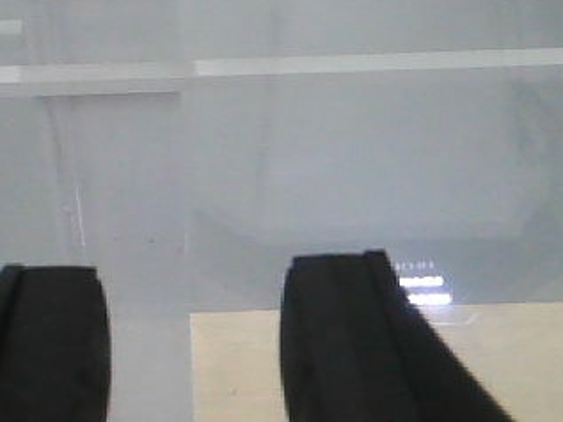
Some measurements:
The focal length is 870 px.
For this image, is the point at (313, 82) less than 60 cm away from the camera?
yes
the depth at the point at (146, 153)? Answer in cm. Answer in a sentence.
The distance between the lens and the point at (146, 153) is 45 cm.
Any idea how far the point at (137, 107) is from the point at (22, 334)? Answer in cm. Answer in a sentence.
The segment joining the point at (137, 107) and the point at (22, 334) has a length of 34 cm.
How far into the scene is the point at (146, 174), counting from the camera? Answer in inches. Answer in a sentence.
The distance from the camera to the point at (146, 174) is 18 in.
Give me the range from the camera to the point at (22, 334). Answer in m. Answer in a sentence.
The camera sees the point at (22, 334) at a depth of 0.10 m.
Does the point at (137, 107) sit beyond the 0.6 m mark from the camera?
no
